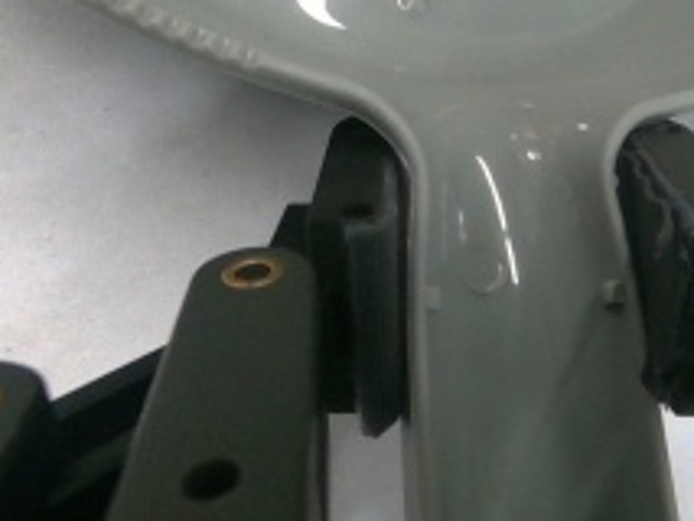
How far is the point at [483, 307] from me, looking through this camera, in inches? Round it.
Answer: 3
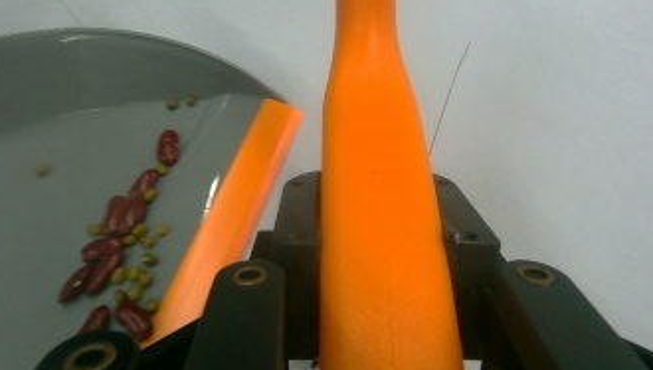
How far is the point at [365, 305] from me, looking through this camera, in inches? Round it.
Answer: 3
